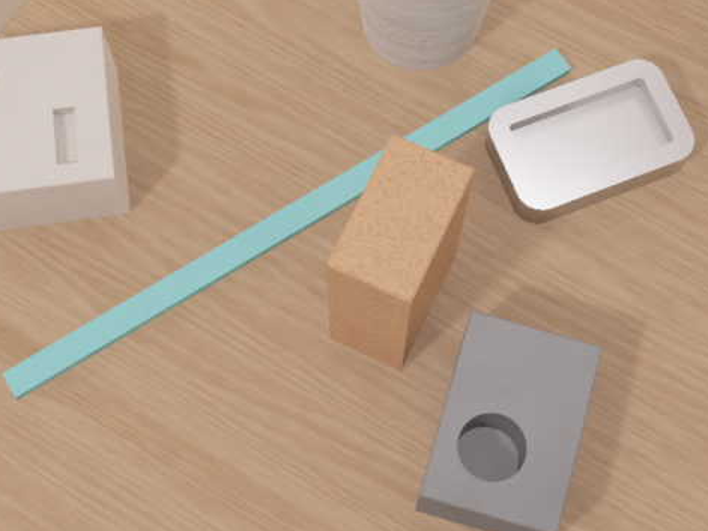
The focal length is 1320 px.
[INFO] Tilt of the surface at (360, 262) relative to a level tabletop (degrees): 0 degrees
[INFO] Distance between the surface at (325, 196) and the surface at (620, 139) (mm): 123 millimeters
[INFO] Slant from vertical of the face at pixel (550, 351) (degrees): 90 degrees
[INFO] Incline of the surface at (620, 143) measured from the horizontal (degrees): 0 degrees
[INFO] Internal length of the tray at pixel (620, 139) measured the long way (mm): 60 millimeters
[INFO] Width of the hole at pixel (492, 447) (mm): 25 millimeters
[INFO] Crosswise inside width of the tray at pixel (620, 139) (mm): 31 millimeters
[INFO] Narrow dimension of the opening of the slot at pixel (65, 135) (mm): 8 millimeters
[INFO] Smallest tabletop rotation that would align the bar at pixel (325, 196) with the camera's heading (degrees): 57 degrees
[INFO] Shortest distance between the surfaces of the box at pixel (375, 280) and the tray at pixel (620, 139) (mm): 31 millimeters
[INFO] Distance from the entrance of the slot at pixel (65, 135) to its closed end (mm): 6 millimeters
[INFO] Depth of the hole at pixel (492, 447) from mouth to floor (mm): 25 millimeters
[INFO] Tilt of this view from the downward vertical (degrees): 19 degrees
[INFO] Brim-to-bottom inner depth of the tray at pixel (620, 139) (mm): 8 millimeters
